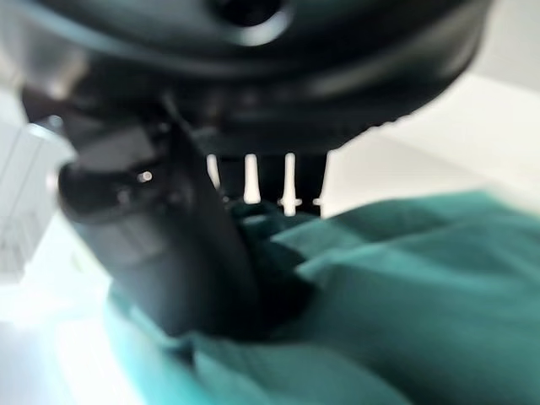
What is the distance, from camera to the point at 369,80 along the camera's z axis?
68mm

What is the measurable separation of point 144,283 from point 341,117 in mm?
76

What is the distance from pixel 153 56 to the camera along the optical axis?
0.062 meters

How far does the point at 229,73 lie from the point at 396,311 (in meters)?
0.096

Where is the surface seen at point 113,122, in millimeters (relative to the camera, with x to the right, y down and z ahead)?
(-41, -23, 67)

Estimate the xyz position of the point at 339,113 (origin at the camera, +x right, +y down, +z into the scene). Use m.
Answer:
(0.021, -0.029, 0.075)

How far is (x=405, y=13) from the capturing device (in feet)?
0.206

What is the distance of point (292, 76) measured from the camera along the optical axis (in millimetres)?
63

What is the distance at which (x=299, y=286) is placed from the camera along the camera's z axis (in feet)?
0.351

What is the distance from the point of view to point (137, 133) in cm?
6.7

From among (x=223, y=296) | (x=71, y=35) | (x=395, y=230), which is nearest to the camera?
(x=71, y=35)

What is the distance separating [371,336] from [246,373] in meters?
0.050

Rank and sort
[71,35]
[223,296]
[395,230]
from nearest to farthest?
1. [71,35]
2. [223,296]
3. [395,230]

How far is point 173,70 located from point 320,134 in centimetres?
4.6

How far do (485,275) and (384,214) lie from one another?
80mm

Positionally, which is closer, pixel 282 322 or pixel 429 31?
pixel 429 31

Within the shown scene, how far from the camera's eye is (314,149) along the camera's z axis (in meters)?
0.091

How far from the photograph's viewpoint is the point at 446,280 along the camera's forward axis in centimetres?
13.1

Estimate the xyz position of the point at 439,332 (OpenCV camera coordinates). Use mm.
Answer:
(65, 47, 97)

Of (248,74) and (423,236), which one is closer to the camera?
(248,74)

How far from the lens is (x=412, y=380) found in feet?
0.383

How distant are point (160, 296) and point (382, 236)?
0.270 ft

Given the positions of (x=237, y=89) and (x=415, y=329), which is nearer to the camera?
(x=237, y=89)
